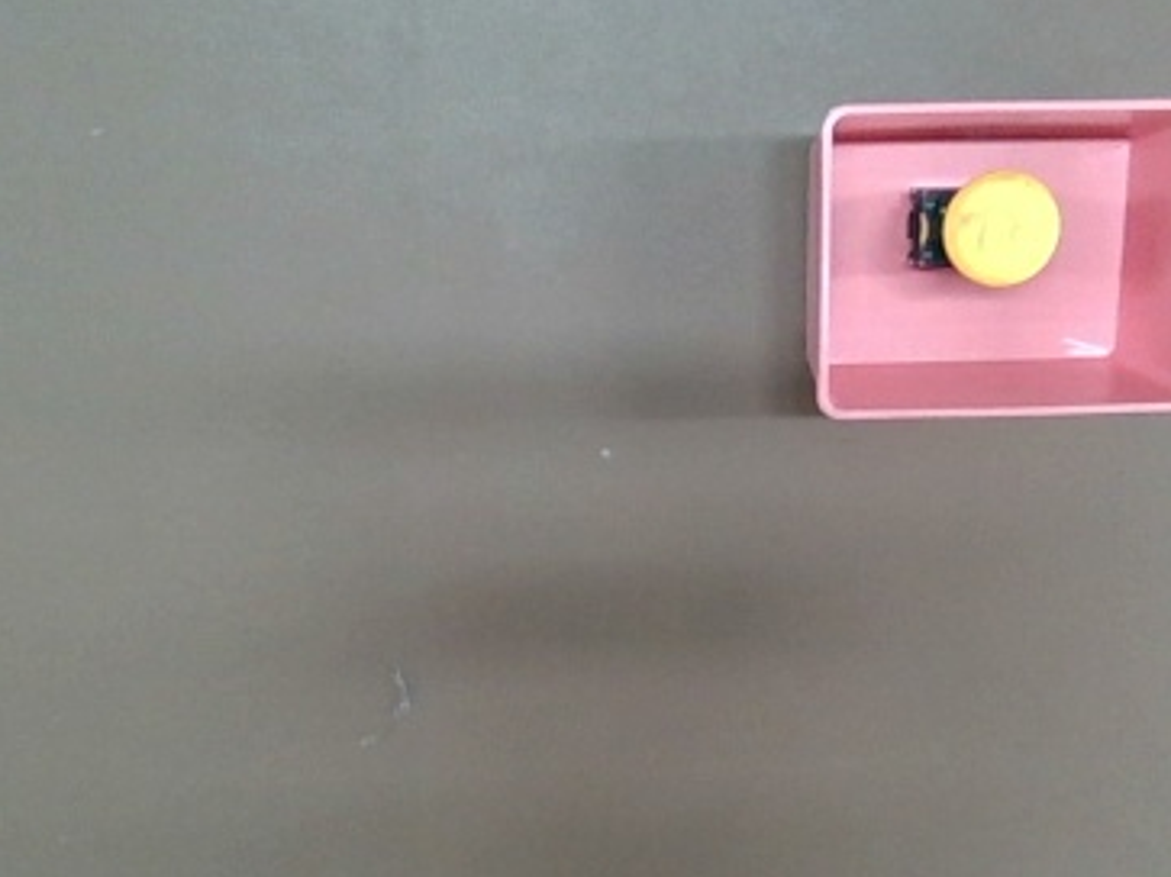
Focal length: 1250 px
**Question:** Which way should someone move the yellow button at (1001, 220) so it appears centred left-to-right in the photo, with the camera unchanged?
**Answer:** left

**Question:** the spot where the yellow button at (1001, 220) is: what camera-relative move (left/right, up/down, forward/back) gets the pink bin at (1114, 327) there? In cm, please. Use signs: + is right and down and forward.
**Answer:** (-7.5, -2.3, -9.2)

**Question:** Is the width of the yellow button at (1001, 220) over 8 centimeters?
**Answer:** No.

